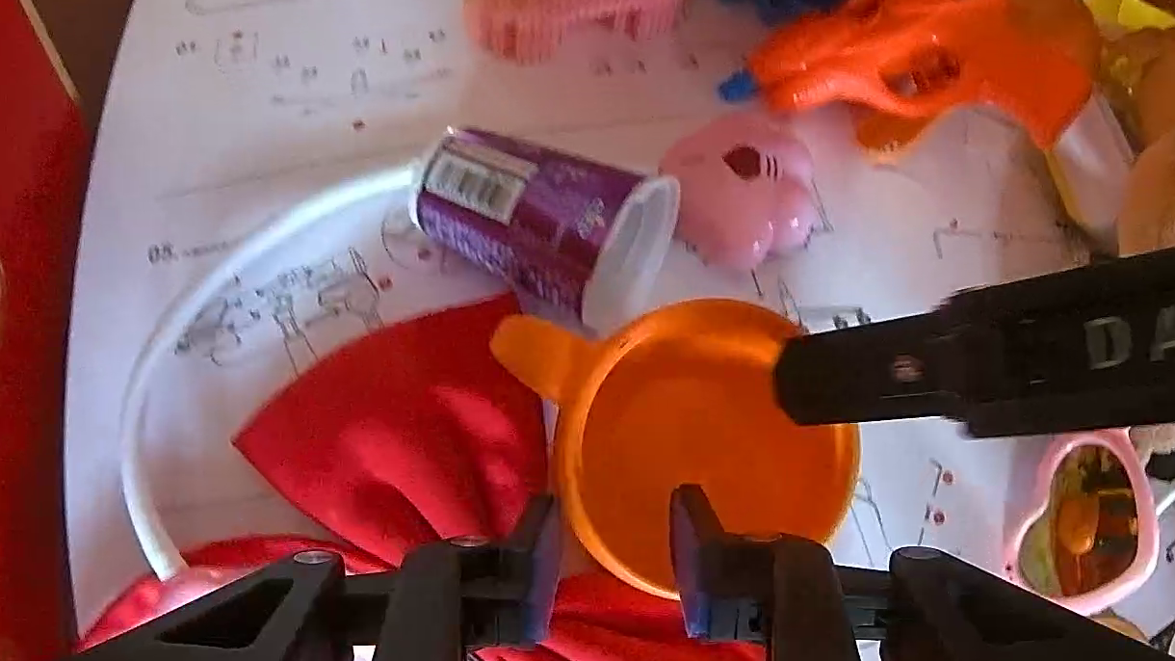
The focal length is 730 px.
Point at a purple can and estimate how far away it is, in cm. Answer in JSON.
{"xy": [577, 234], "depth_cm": 18.7}
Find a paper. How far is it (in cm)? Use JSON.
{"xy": [294, 51], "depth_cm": 26.2}
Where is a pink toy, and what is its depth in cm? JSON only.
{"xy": [743, 172], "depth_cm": 23.1}
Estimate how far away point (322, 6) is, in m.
0.274
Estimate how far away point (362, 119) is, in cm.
25.0
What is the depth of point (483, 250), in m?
0.202
